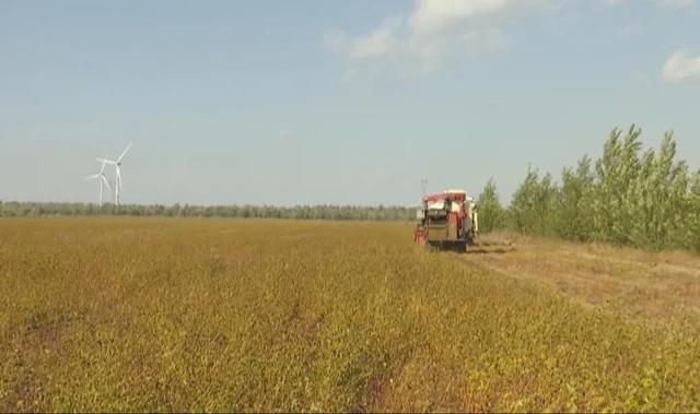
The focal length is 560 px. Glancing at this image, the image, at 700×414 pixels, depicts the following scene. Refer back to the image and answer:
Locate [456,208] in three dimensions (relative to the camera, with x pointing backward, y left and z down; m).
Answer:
(-23.30, -4.42, 0.05)

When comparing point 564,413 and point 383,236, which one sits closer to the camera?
point 564,413

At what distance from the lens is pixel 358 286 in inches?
373

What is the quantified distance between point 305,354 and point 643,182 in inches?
873

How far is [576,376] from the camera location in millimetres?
4648

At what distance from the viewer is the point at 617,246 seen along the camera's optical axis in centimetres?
2488

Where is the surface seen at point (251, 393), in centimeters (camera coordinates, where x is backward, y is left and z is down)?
(-414, 73, 138)

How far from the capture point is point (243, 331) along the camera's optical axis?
5.82m

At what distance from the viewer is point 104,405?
12.5 feet

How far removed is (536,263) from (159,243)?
1379 cm

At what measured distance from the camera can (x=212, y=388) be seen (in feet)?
13.6

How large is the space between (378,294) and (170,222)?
54.9 meters

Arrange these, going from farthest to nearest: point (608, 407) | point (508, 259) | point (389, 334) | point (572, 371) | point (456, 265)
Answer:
point (508, 259) → point (456, 265) → point (389, 334) → point (572, 371) → point (608, 407)

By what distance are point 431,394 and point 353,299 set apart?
3.92 metres

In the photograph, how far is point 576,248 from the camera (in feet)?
86.0

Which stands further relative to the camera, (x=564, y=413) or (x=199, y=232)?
(x=199, y=232)

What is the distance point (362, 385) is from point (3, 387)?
280 cm

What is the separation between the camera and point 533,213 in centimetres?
3594

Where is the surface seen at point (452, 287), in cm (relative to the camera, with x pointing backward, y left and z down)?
(-964, -176, 139)

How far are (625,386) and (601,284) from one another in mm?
9515

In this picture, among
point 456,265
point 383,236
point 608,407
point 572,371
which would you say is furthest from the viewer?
point 383,236

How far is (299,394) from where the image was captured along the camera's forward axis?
425cm

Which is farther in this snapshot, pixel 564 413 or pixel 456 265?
pixel 456 265
